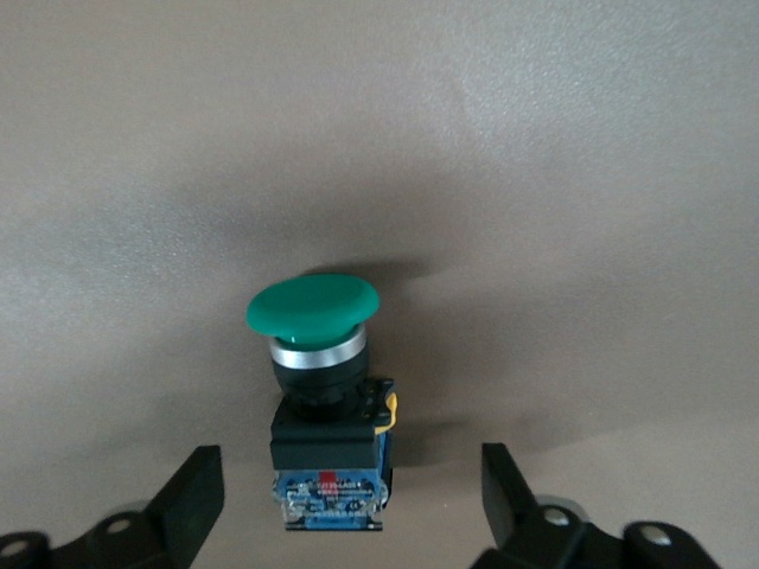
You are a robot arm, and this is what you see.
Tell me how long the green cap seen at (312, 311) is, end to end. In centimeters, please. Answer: 4.0cm.
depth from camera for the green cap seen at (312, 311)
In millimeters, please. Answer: 137mm.
